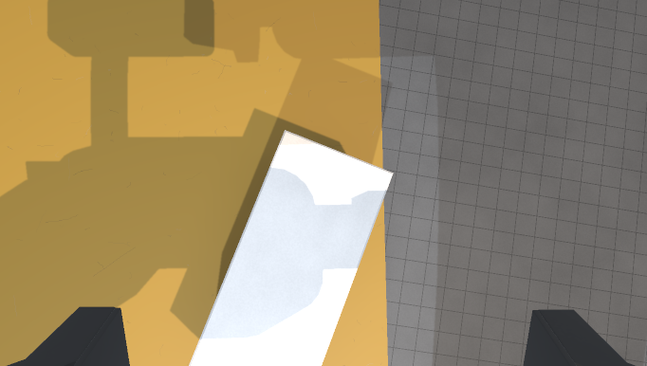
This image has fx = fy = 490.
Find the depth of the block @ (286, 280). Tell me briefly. Depth: 20.1 centimetres.
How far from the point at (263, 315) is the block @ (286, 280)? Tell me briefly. About 1.7 centimetres.
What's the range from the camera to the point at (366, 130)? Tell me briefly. Looks like 29.1 centimetres.
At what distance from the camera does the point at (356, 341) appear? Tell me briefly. That's 27.8 centimetres.
